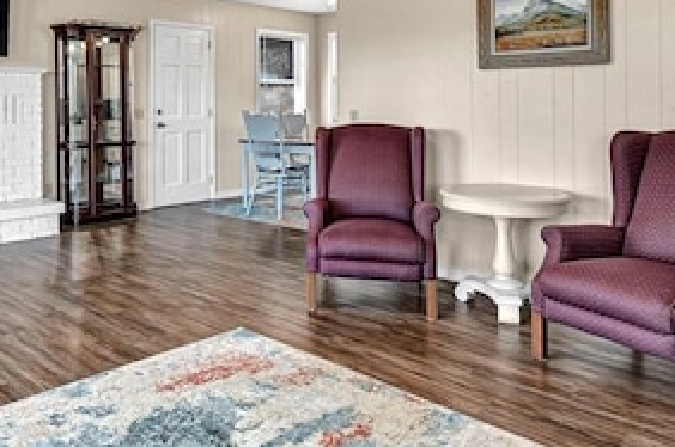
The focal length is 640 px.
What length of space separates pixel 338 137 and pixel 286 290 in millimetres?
1019

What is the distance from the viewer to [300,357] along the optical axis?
3007mm

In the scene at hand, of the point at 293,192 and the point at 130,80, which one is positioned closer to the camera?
the point at 130,80

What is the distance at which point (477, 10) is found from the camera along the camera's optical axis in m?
4.09

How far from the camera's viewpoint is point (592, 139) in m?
3.81

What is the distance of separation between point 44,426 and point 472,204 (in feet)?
7.53

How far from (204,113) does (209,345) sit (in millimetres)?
4553

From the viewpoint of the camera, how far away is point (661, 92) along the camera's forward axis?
3.59m

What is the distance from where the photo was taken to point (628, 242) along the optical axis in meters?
3.30

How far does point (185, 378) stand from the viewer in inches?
106

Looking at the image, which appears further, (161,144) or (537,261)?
(161,144)

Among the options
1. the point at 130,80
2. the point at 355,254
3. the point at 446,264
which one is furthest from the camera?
the point at 130,80

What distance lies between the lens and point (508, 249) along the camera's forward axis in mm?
3762

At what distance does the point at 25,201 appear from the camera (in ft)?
17.2

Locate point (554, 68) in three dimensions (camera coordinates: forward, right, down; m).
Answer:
(3.88, 1.21, -0.93)

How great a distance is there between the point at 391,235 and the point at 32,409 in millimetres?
1988

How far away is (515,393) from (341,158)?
1.78 metres

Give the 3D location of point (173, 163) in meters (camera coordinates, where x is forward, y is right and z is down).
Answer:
(6.88, -1.84, -0.67)

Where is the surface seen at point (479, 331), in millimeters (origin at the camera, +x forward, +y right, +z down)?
(3549, 672, 504)

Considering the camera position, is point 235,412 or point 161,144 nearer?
point 235,412

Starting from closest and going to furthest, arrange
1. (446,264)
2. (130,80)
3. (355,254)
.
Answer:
(355,254) → (446,264) → (130,80)

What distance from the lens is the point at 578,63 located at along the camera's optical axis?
379 centimetres

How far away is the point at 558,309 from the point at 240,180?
207 inches
